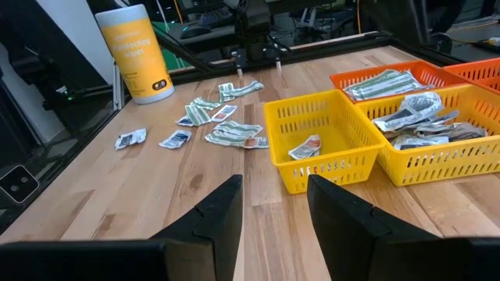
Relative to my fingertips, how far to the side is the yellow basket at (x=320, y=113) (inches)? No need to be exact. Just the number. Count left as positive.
-4
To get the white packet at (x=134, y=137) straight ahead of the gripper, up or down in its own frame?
down
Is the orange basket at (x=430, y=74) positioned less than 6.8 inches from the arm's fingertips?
No
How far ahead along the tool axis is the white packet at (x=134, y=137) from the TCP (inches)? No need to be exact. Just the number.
14
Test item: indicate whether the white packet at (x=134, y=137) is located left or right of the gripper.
left
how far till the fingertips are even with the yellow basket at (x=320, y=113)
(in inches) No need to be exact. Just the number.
11
